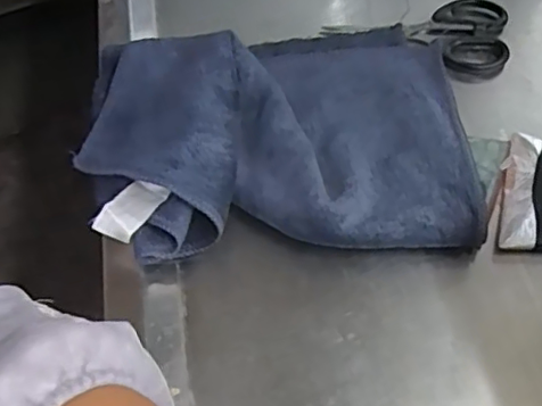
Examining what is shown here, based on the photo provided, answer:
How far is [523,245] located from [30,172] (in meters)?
0.995

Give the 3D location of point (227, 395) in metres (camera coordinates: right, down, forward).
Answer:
(-0.023, 0.100, 0.337)

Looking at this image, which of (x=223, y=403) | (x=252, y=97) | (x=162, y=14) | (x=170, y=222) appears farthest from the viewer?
(x=162, y=14)

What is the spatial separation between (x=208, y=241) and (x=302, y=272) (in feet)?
0.191

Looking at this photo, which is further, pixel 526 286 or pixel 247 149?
pixel 247 149

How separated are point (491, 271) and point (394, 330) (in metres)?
0.069

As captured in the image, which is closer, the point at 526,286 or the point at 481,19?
the point at 526,286

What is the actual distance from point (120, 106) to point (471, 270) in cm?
24.5

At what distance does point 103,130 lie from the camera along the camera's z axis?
0.430m

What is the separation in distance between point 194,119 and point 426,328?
0.181m

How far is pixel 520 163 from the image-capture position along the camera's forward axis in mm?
404

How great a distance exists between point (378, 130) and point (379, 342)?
143 mm

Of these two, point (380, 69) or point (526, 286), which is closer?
point (526, 286)

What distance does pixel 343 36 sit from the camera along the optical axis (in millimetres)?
485

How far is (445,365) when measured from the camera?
339 millimetres

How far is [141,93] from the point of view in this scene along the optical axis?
1.392 feet

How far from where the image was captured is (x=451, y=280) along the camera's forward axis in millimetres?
368

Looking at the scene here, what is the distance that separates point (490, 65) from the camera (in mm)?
457

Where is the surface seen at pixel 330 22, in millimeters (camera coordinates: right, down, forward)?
(46, -139, 500)

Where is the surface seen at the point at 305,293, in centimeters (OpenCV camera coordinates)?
(2.0, 5.2, 36.6)

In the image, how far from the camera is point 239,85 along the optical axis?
1.342 feet

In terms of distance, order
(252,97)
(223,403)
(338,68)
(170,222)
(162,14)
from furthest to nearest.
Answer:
(162,14) > (338,68) > (252,97) > (170,222) > (223,403)

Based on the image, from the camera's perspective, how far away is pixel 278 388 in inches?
13.27
